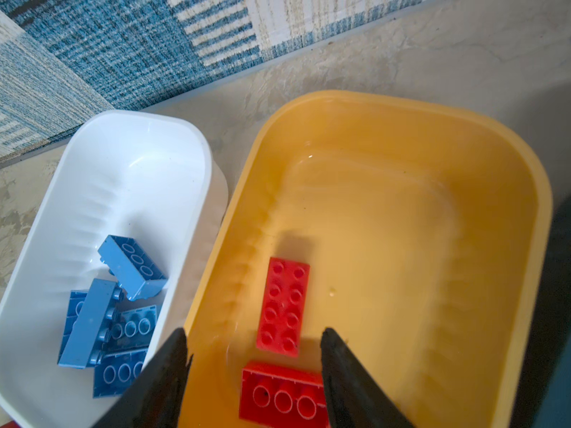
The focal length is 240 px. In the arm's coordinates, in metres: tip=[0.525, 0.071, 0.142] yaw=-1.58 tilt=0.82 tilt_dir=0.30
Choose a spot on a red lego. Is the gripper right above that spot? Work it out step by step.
Red lego: pixel (278, 337)
Spot straight below the gripper: (289, 322)
Error right in the image ≈ -0.009 m
Error up in the image ≈ -0.010 m
Image right, in the arm's axes = (cos(yaw), sin(yaw)) = (cos(-1.58), sin(-1.58)) = (-0.009, -1.000)
Image up, in the arm's axes = (-sin(yaw), cos(yaw)) = (1.000, -0.009)
Move = error right · image right + error up · image up = -0.009 · (-0.009, -1.000) + (-0.010) · (1.000, -0.009) = (-0.010, 0.009) m
New position = tip + move = (0.525, 0.071) + (-0.010, 0.009) = (0.515, 0.080) m
Length of the move = √((-0.010)² + 0.009²) = 0.013 m
Lined up (within 0.02 m)? 0.013 < 0.02, so yes
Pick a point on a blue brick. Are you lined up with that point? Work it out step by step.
Blue brick: pixel (142, 280)
Spot straight below the gripper: (289, 322)
Error right in the image ≈ -0.125 m
Error up in the image ≈ 0.030 m
Image right, in the arm's axes = (cos(yaw), sin(yaw)) = (cos(-1.58), sin(-1.58)) = (-0.009, -1.000)
Image up, in the arm's axes = (-sin(yaw), cos(yaw)) = (1.000, -0.009)
Move = error right · image right + error up · image up = -0.125 · (-0.009, -1.000) + 0.030 · (1.000, -0.009) = (0.031, 0.125) m
New position = tip + move = (0.525, 0.071) + (0.031, 0.125) = (0.556, 0.196) m
Length of the move = √(0.031² + 0.125²) = 0.129 m
Lined up (within 0.02 m)? 0.129 ≥ 0.02, so no
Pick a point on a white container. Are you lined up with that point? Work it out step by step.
White container: pixel (137, 183)
Spot straight below the gripper: (289, 322)
Error right in the image ≈ -0.170 m
Error up in the image ≈ 0.132 m
Image right, in the arm's axes = (cos(yaw), sin(yaw)) = (cos(-1.58), sin(-1.58)) = (-0.009, -1.000)
Image up, in the arm's axes = (-sin(yaw), cos(yaw)) = (1.000, -0.009)
Move = error right · image right + error up · image up = -0.170 · (-0.009, -1.000) + 0.132 · (1.000, -0.009) = (0.134, 0.169) m
New position = tip + move = (0.525, 0.071) + (0.134, 0.169) = (0.659, 0.240) m
Length of the move = √(0.134² + 0.169²) = 0.216 m
Lined up (within 0.02 m)? 0.216 ≥ 0.02, so no
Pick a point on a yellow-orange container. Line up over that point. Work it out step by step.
Yellow-orange container: pixel (397, 192)
Spot straight below the gripper: (289, 322)
Error right in the image ≈ 0.089 m
Error up in the image ≈ 0.092 m
Image right, in the arm's axes = (cos(yaw), sin(yaw)) = (cos(-1.58), sin(-1.58)) = (-0.009, -1.000)
Image up, in the arm's axes = (-sin(yaw), cos(yaw)) = (1.000, -0.009)
Move = error right · image right + error up · image up = 0.089 · (-0.009, -1.000) + 0.092 · (1.000, -0.009) = (0.091, -0.090) m
New position = tip + move = (0.525, 0.071) + (0.091, -0.090) = (0.616, -0.019) m
Length of the move = √(0.091² + (-0.090)²) = 0.128 m
Lined up to begin with (within 0.02 m)? 0.128 ≥ 0.02, so no
